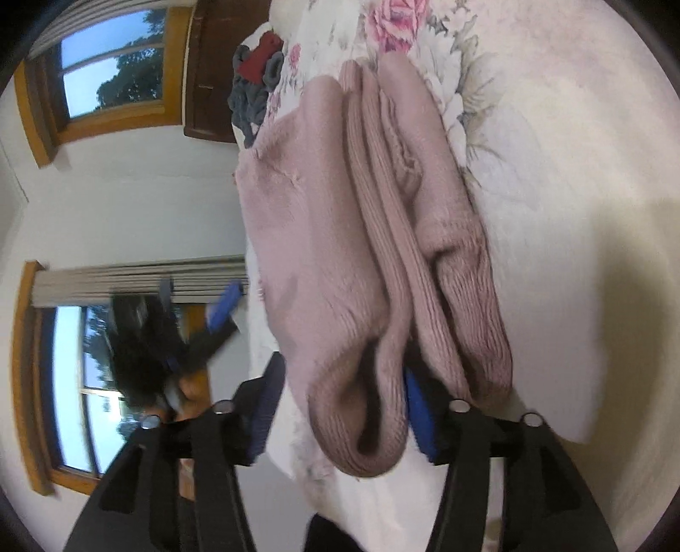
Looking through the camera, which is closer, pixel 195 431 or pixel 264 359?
pixel 195 431

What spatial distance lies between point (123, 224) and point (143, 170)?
1.762 feet

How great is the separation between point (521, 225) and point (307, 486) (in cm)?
58.4

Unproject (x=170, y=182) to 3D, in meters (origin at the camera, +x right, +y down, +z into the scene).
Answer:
(-1.427, -0.891, 1.711)

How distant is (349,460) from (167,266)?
1.85 meters

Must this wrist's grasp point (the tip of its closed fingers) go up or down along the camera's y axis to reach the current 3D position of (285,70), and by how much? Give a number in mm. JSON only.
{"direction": "up", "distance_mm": 693}

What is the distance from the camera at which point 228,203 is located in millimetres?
1935

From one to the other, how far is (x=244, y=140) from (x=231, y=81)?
0.54 m

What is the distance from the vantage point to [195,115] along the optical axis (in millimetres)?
1366

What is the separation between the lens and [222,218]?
1863 mm

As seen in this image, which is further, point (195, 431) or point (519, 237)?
point (519, 237)

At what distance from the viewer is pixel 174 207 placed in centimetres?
167.3

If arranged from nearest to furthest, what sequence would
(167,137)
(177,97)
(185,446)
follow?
(185,446) < (177,97) < (167,137)

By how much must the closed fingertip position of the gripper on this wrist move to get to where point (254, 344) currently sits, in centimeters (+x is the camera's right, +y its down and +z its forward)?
(-34.0, 18.4, 84.6)

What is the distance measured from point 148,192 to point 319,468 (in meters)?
2.25

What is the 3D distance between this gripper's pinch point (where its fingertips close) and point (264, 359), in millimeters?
711

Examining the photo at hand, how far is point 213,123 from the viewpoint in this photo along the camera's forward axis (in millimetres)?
1454

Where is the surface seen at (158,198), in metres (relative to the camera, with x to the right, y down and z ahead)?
(-1.455, -0.717, 1.619)

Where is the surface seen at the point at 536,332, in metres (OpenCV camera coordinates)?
(0.080, 0.018, 0.083)

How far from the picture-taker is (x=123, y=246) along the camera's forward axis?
1408 mm

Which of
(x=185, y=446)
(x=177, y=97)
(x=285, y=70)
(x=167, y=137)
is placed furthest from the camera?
(x=167, y=137)

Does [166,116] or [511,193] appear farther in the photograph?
[166,116]

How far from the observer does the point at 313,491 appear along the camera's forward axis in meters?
0.40

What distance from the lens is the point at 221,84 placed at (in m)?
1.17

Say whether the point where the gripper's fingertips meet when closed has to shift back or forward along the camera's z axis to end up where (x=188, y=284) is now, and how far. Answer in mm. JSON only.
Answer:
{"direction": "forward", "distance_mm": 1387}

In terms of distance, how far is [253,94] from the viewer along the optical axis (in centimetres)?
87.4

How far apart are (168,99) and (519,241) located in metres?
2.25
